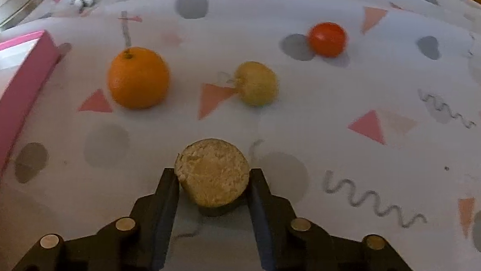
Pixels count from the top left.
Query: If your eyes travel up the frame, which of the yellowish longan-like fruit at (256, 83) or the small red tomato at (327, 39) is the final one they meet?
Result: The small red tomato.
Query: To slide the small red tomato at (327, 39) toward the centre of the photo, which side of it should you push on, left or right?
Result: Right.
